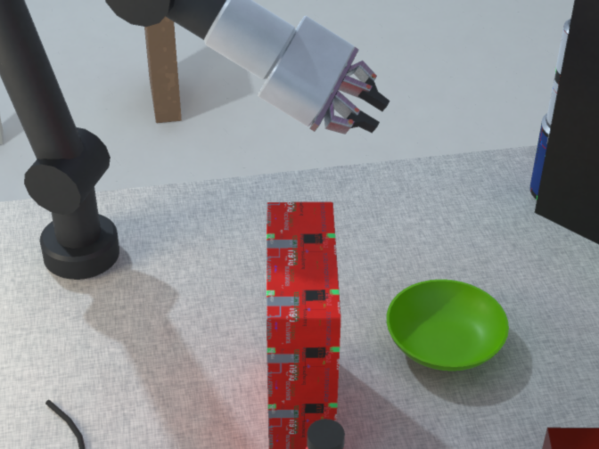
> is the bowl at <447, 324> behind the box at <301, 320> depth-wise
Yes.
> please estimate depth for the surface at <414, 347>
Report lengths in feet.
Approximately 3.9 ft.
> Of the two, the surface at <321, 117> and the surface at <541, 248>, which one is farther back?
The surface at <541, 248>.
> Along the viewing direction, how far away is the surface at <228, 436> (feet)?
Approximately 3.6 ft.
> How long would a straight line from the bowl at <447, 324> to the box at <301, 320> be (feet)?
Approximately 1.1 ft.
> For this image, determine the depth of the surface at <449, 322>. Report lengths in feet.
Approximately 4.0 ft.
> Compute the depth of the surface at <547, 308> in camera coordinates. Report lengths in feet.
Approximately 4.0 ft.
